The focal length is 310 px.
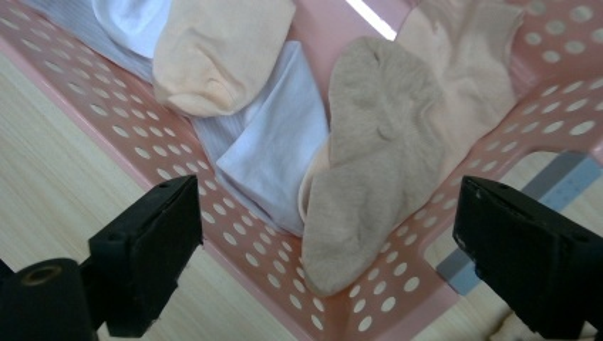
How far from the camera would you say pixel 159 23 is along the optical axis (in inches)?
7.96

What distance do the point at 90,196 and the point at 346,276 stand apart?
0.635 ft

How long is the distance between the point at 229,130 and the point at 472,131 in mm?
161

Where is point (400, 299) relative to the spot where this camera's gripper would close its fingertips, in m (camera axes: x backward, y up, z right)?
(-0.034, -0.055, 0.039)

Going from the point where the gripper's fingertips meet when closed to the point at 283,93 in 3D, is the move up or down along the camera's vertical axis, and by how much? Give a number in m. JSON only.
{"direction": "up", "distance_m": 0.053}

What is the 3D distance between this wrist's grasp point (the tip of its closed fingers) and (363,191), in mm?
72

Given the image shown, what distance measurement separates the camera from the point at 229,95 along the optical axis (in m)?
0.188

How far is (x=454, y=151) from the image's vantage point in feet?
0.661

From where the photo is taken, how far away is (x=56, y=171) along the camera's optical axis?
227 millimetres

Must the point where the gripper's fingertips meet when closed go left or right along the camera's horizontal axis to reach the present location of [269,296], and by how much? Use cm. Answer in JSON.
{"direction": "left", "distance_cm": 2.3}

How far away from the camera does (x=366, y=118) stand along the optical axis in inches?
7.76

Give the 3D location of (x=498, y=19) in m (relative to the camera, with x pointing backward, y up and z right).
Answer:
(-0.175, 0.086, 0.113)

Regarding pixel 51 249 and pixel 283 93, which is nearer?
pixel 283 93

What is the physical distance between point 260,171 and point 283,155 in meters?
0.019

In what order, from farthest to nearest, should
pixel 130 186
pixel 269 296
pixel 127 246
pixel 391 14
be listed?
1. pixel 130 186
2. pixel 391 14
3. pixel 269 296
4. pixel 127 246

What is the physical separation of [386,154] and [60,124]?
0.756 feet

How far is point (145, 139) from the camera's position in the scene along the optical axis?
165 mm

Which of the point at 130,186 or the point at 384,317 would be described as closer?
the point at 384,317

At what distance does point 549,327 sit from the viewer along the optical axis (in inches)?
2.50

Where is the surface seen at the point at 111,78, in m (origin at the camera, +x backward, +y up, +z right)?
(-0.192, 0.057, -0.118)

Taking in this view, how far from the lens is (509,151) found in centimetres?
16.8

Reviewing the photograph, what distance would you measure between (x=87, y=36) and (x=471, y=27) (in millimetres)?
244

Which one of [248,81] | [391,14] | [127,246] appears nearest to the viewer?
[127,246]

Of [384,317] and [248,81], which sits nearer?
[384,317]

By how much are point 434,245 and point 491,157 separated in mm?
65

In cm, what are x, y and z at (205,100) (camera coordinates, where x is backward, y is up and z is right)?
(-18.8, 4.3, -5.8)

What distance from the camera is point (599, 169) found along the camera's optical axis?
12.7 centimetres
